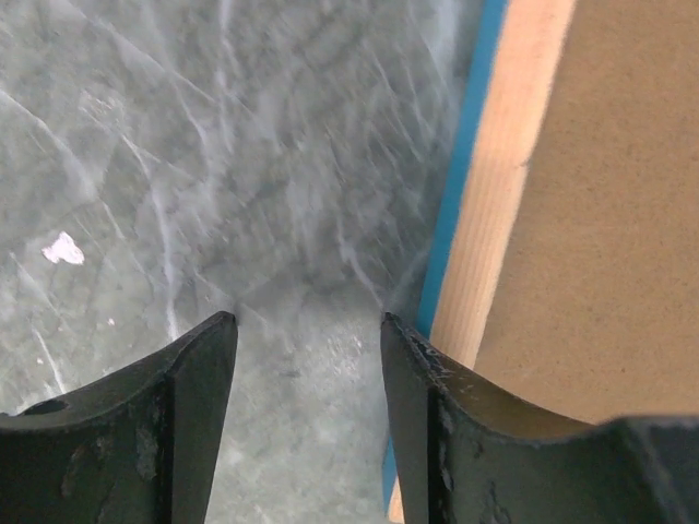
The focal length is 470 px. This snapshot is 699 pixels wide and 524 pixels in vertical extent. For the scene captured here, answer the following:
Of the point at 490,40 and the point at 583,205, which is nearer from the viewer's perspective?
the point at 490,40

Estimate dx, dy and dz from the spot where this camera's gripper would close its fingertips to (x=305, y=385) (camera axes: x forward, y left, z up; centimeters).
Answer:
(1.4, 0.2, -2.4)

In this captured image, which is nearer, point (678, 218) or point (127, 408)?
point (127, 408)

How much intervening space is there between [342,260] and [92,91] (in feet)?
0.28

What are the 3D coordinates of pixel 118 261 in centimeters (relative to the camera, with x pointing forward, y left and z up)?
(14.5, 7.3, 0.0)

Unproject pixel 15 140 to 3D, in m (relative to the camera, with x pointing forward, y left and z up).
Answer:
(0.131, 0.097, 0.035)

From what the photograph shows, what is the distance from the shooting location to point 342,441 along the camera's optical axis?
6.75 inches

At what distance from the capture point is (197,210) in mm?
139

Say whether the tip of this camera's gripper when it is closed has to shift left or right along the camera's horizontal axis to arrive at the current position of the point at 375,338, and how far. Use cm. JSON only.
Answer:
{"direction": "right", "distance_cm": 2.2}

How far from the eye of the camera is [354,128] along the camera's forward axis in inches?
5.12

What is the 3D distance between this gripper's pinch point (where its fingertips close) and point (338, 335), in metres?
0.01

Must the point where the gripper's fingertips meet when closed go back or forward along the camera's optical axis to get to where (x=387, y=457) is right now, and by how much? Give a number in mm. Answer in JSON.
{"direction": "forward", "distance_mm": 25}

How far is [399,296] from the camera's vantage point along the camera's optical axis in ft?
0.49

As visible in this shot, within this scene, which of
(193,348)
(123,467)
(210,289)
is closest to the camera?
(123,467)

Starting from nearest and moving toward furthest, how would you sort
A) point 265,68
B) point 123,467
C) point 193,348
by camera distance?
point 123,467 < point 193,348 < point 265,68

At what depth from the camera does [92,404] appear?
2.90 inches

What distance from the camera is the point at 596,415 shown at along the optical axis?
165 millimetres

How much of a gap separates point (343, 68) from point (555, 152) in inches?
2.43

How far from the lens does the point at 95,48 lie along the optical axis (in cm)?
12.2

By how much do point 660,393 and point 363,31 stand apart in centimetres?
15.0

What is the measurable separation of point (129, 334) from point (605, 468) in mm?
151

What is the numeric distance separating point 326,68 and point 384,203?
40mm

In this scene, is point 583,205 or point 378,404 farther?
point 378,404

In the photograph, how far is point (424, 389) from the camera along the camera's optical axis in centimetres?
8.7

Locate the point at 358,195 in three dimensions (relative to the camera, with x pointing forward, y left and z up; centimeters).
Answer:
(13.7, -0.2, 1.9)

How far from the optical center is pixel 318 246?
0.469 ft

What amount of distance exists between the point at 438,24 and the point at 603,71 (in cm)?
4.3
